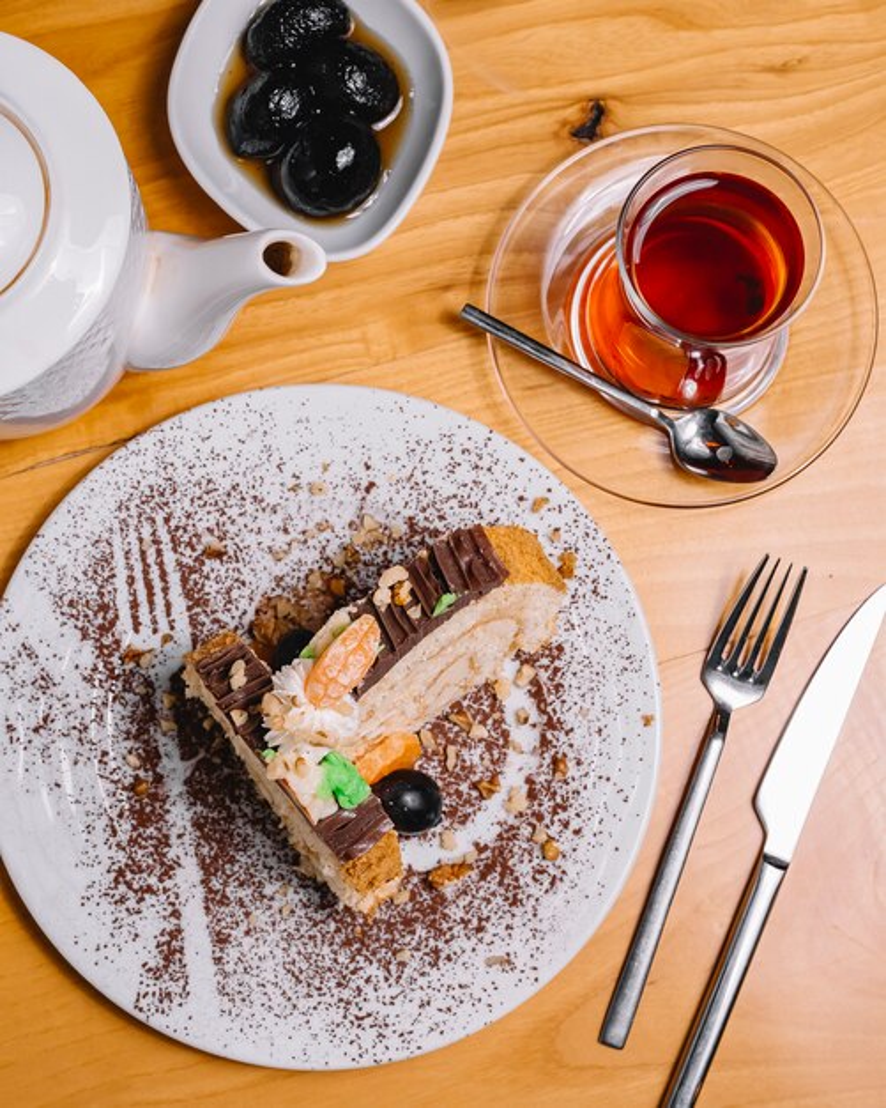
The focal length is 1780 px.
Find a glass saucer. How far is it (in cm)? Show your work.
Position in the image: (614, 434)
Edge pixels: (494, 261), (855, 402)
Apparent size = √((855 − 494)² + (402 − 261)²) = 388 px
Physical size ≈ 14.1 cm
Depth = focal length × physical size ÷ apparent size = 1780 × 14.1 ÷ 388 = 64.7 cm
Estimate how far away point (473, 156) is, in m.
0.656
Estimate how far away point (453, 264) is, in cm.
65.6
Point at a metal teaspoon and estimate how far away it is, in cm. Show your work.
Position in the image: (685, 432)
Edge pixels: (462, 312), (770, 471)
Apparent size = √((770 − 462)² + (471 − 312)²) = 347 px
Physical size ≈ 12.4 cm
Depth = focal length × physical size ÷ apparent size = 1780 × 12.4 ÷ 347 = 63.6 cm
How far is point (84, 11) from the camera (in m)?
0.652
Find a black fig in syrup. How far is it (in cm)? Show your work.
Position in the image: (329, 167)
Edge pixels: (287, 202), (372, 131)
Apparent size = √((372 − 287)² + (202 − 131)²) = 111 px
Physical size ≈ 3.9 cm
Depth = focal length × physical size ÷ apparent size = 1780 × 3.9 ÷ 111 = 62.5 cm
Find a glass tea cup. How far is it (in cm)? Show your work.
Position in the image: (699, 280)
Edge pixels: (621, 383), (784, 167)
Apparent size = √((784 − 621)² + (383 − 167)²) = 271 px
Physical size ≈ 9.4 cm
Depth = focal length × physical size ÷ apparent size = 1780 × 9.4 ÷ 271 = 61.7 cm
